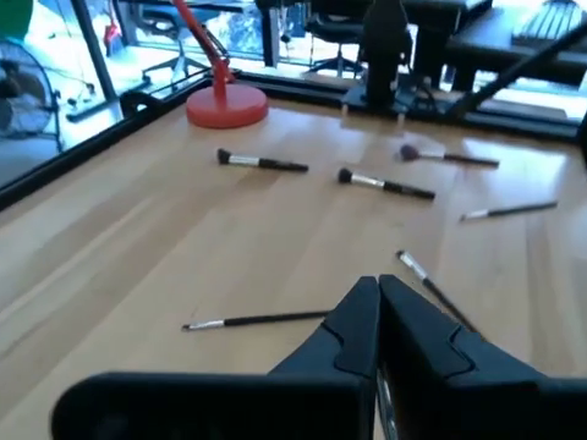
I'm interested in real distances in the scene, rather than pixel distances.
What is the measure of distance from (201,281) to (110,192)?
0.223 metres

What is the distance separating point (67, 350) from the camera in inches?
13.54

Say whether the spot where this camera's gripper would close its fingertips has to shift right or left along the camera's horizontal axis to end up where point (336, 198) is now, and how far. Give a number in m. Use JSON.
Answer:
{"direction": "right", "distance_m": 0.038}

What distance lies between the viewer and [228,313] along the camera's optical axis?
36.9cm

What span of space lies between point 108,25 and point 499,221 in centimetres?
429.7

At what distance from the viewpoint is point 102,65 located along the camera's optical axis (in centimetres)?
311.4

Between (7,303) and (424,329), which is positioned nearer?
(424,329)

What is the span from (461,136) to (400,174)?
0.591ft

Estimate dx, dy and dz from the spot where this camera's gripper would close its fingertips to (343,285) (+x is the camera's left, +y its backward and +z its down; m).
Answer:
(-0.030, -0.283, 0.045)

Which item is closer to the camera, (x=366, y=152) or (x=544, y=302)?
(x=544, y=302)

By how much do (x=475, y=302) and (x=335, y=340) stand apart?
1.146 feet

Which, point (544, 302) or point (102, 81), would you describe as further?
point (102, 81)

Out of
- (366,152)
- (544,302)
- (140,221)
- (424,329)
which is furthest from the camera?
(366,152)

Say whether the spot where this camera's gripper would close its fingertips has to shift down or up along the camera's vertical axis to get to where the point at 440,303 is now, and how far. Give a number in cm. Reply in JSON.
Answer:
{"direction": "down", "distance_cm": 6.0}

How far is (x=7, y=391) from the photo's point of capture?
1.040 feet

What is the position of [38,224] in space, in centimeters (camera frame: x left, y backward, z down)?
(29.7, -48.7, 0.5)

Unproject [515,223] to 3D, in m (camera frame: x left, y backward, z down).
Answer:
(-0.273, -0.463, 0.004)

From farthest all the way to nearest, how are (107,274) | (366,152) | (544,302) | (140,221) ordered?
1. (366,152)
2. (140,221)
3. (107,274)
4. (544,302)

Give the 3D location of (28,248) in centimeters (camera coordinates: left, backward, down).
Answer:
(28.6, -45.2, 3.1)

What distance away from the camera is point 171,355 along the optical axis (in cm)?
33.6

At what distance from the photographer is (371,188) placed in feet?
1.741

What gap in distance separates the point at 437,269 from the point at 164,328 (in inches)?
10.71

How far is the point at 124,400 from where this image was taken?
36 mm

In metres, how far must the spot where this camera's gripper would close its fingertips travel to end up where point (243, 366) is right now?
0.245

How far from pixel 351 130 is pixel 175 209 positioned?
1.089ft

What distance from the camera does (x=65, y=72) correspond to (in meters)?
3.453

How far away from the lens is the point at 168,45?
3732mm
